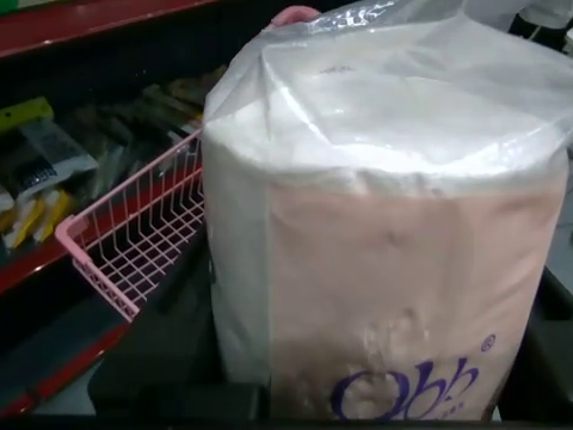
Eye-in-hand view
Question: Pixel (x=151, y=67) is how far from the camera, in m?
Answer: That's 1.062 m.

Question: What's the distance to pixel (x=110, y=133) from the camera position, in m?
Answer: Maybe 0.937 m.

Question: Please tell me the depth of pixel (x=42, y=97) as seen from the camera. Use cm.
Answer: Somewhere near 90.0 cm.

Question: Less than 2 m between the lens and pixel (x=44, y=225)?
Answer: yes

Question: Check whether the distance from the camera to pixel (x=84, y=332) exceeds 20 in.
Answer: yes

